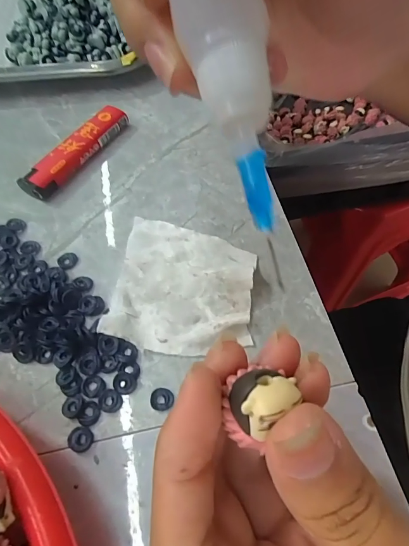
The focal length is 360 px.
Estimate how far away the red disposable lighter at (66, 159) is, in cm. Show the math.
Edges: (27, 194), (123, 111)
True span ~ 7.6 cm
Span in the image = sqrt((123 - 27)**2 + (194 - 111)**2) = 127 px
Depth = focal length * true span / span in the image = 360 * 7.6 / 127 = 21.5 cm
